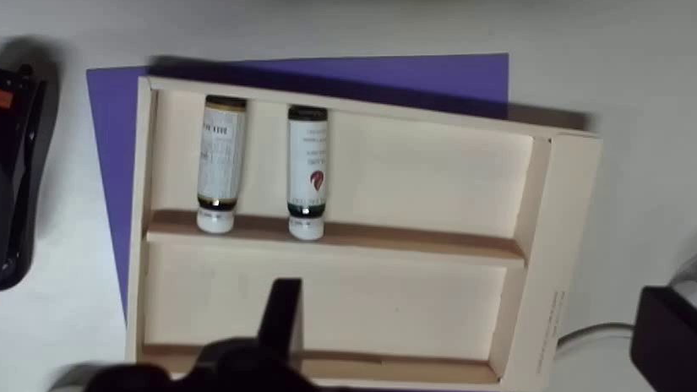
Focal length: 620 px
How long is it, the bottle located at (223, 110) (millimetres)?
That's around 85 mm.

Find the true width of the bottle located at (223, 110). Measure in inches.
I'd estimate 1.0 in.

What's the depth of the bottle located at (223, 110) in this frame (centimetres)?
Approximately 36.9 cm.

